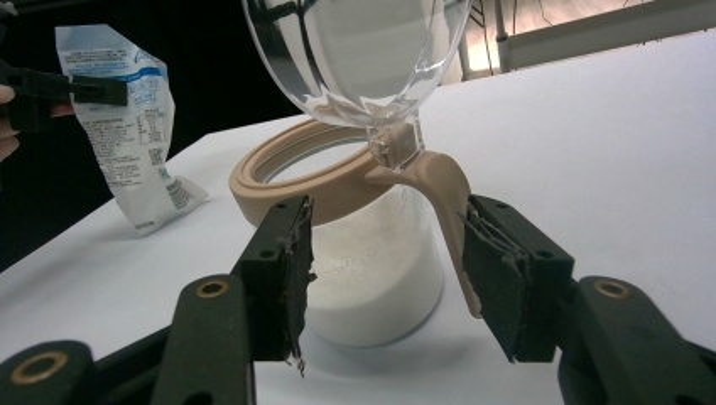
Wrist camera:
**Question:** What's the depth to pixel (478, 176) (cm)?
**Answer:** approximately 27.1 centimeters

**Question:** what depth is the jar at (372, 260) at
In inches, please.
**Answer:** approximately 5.9 inches

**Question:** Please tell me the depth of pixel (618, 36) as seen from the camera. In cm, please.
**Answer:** approximately 141.2 centimeters

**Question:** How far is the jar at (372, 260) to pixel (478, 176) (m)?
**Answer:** approximately 0.153 meters

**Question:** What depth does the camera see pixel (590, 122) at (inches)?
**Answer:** approximately 11.2 inches

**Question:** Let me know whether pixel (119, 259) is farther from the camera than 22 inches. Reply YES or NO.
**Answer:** NO

